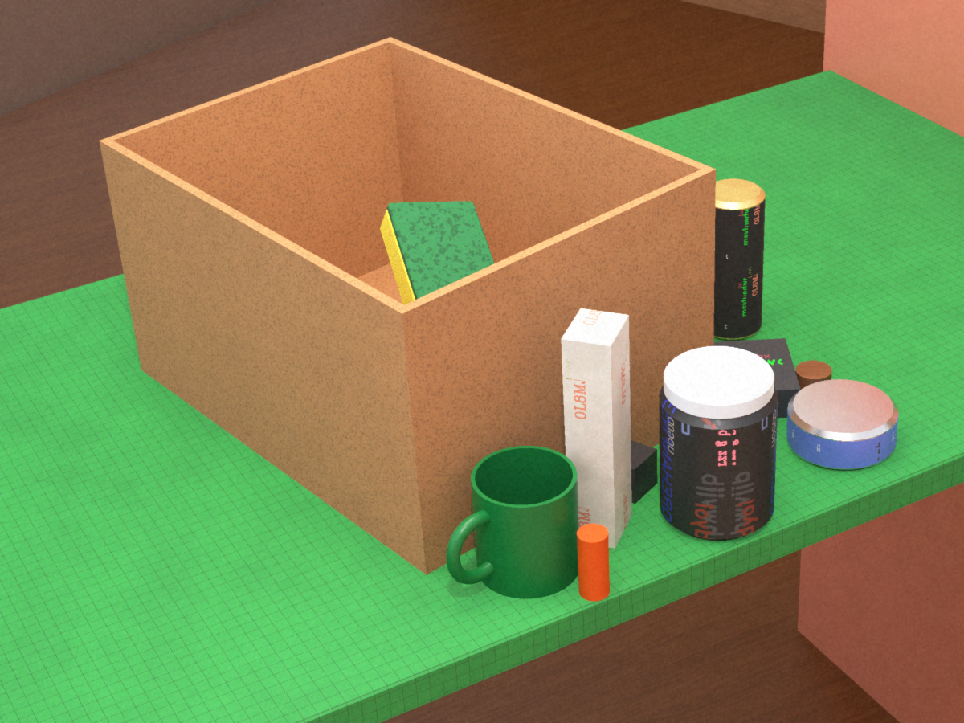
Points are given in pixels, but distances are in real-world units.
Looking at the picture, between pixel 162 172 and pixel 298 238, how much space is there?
24.2 centimetres

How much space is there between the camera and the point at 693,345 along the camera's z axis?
1410 mm

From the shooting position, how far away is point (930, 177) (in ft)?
5.91

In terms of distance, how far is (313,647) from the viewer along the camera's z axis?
124.2 cm

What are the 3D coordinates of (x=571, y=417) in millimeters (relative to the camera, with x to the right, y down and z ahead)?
(63, 40, 1268)

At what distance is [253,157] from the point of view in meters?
1.55

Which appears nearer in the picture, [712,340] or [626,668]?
[712,340]

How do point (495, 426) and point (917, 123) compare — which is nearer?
point (495, 426)

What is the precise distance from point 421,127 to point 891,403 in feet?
1.63

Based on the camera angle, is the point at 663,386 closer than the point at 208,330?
Yes

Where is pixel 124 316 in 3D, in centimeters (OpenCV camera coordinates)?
(-32.9, -4.1, 165.3)

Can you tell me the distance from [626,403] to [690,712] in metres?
1.18

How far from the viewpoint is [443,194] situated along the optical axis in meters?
1.63

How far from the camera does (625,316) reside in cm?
125.5

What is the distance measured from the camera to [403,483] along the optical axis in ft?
4.19

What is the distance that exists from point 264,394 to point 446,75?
0.34 meters

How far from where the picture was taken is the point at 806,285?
1631mm
